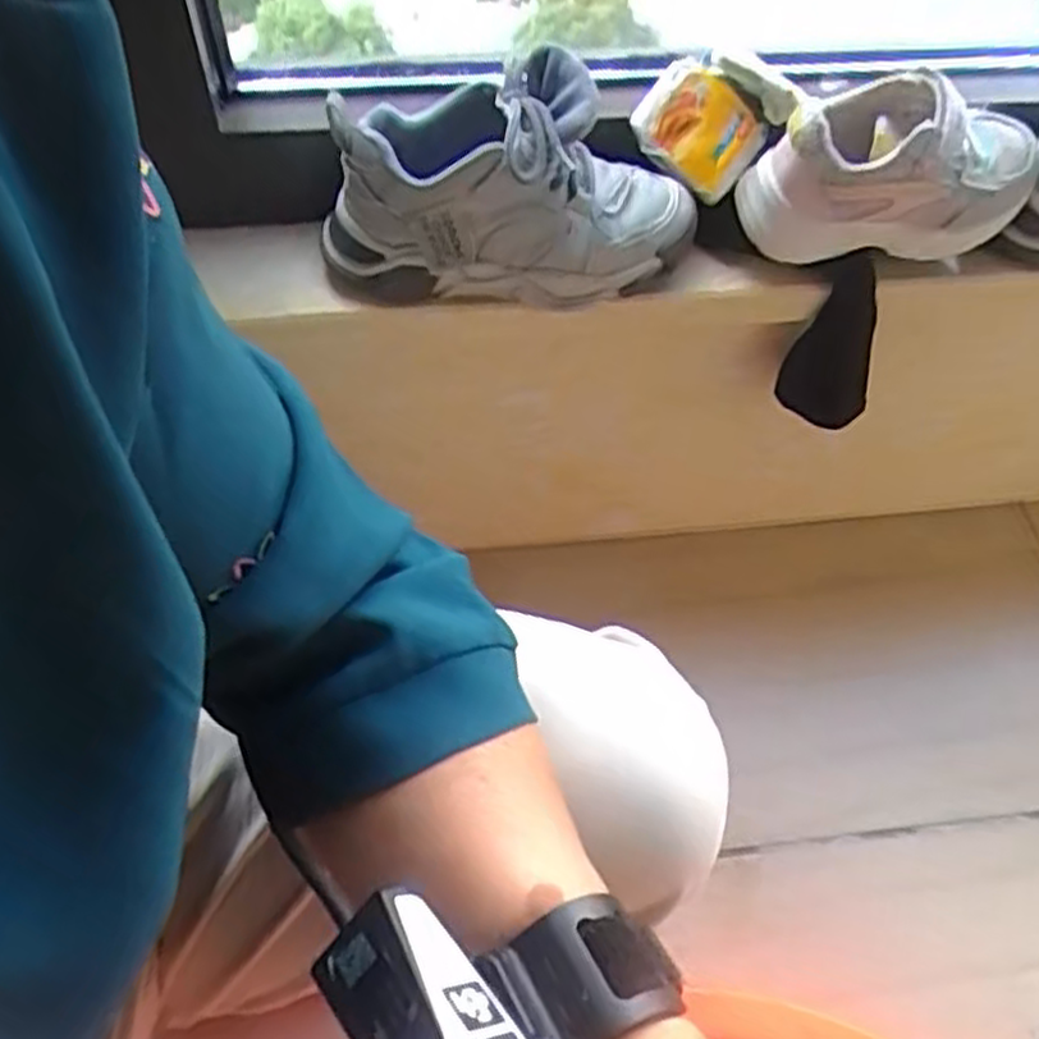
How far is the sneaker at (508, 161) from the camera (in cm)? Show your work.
Edge pixels: (324, 220), (696, 217)
Actual size across the line of sight ~ 21.5 cm
Apparent size = sqrt((696 - 324)**2 + (220 - 217)**2) = 372 px
Focal length ~ 920 px
Depth = focal length * actual size / apparent size = 920 * 21.5 / 372 = 53.2 cm
